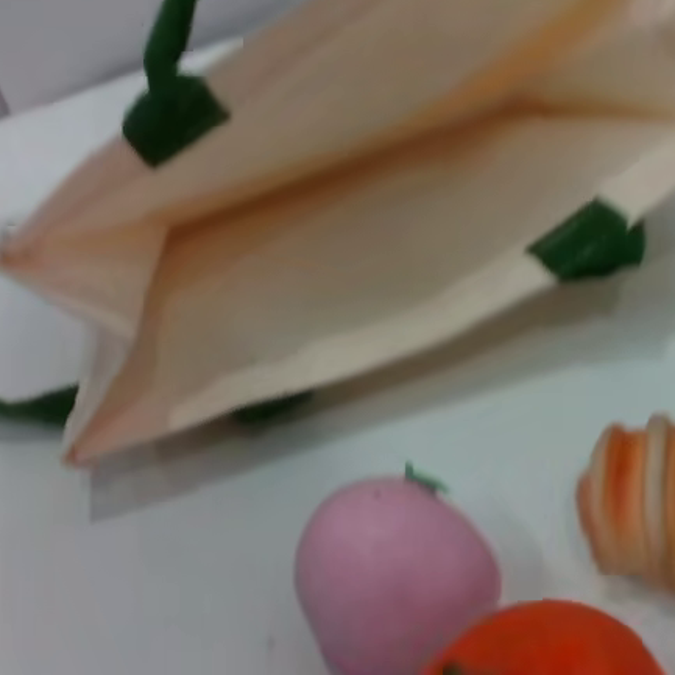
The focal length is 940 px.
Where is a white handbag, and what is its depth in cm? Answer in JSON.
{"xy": [374, 239], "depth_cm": 46.8}
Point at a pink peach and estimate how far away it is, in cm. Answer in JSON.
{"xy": [393, 572], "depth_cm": 28.7}
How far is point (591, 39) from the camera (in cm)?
44.1
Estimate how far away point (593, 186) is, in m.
0.44
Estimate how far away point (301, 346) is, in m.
0.43
